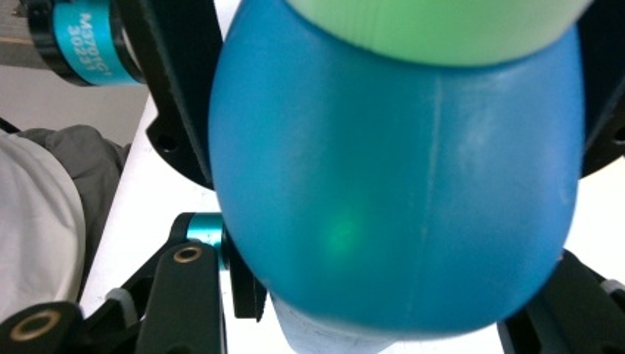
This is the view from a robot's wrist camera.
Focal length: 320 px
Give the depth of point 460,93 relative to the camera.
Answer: ~1.6 in
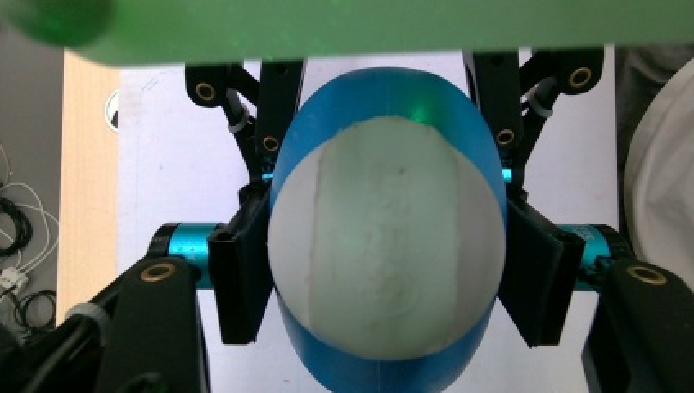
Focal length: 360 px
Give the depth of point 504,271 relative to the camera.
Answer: ~3.6 in
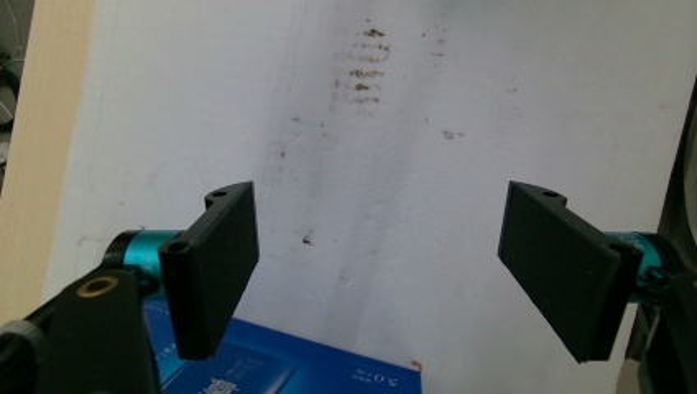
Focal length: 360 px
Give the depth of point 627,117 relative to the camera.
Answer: ~10.4 in
